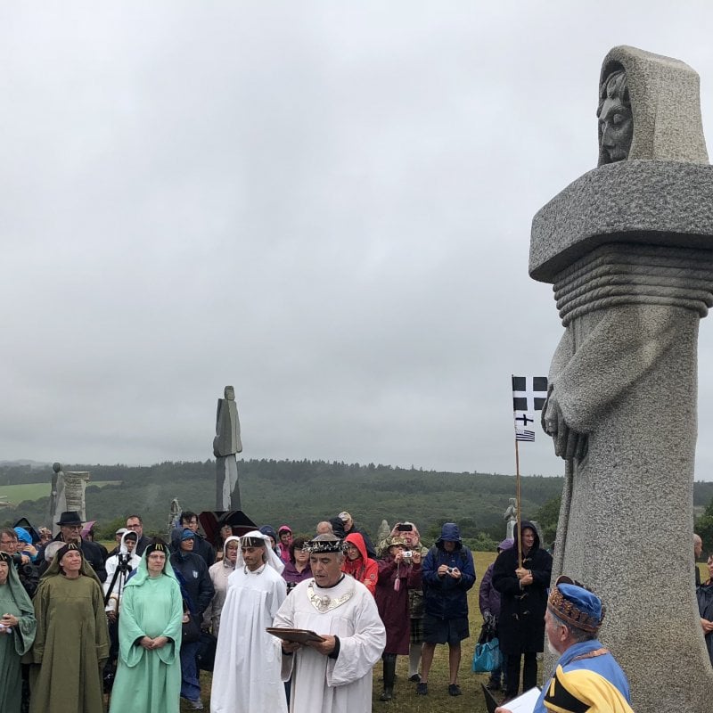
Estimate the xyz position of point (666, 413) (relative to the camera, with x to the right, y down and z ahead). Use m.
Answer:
(1.72, 0.32, 4.48)

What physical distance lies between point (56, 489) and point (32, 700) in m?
10.9

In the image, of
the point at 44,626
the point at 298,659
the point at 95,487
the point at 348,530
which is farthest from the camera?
the point at 95,487

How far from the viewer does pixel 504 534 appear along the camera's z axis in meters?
20.6

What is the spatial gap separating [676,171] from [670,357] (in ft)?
3.36

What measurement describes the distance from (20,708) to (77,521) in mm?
2285

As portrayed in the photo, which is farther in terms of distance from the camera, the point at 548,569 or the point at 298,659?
the point at 548,569

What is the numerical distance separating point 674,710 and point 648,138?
314cm

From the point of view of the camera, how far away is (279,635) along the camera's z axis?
4.89 metres

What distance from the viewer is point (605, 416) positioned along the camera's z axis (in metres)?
4.54

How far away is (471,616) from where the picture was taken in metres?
15.1

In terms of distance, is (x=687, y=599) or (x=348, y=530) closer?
(x=687, y=599)

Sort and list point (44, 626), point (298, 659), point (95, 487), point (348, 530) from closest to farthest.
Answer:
point (298, 659)
point (44, 626)
point (348, 530)
point (95, 487)

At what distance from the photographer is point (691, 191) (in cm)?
440

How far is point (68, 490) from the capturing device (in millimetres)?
19641

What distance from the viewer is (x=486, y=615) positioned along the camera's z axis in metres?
9.34

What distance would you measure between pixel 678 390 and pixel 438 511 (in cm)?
2787

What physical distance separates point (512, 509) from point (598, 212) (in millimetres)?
12600

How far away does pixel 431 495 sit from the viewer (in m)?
36.7

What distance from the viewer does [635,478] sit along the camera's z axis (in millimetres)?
4410

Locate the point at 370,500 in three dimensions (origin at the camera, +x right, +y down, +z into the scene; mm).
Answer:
(575, 5986, 33562)

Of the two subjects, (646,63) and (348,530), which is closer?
(646,63)

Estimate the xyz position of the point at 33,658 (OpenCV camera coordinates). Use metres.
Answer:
(-2.77, 2.58, 6.91)
